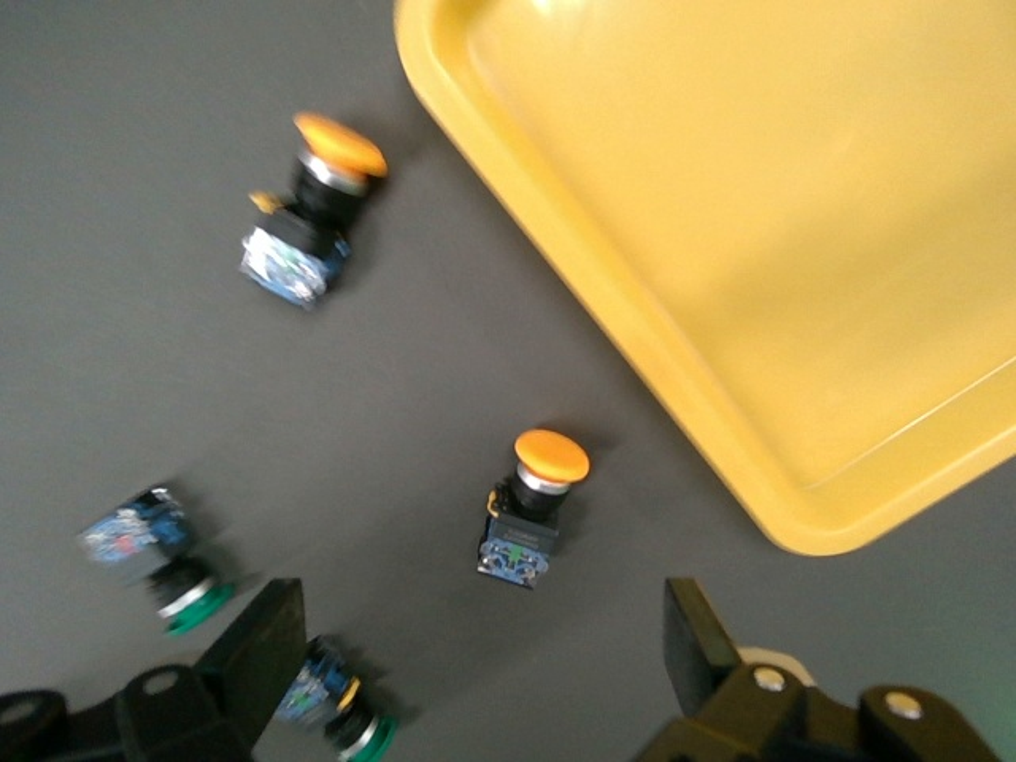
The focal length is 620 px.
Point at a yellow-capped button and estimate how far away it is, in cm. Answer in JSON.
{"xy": [343, 150], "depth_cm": 25.5}
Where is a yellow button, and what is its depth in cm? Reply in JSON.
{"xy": [548, 453], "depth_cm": 30.1}
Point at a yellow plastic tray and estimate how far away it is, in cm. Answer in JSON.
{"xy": [767, 189], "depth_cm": 27.5}
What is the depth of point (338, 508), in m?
0.333
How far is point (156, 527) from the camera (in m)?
0.323
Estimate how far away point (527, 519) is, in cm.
30.7
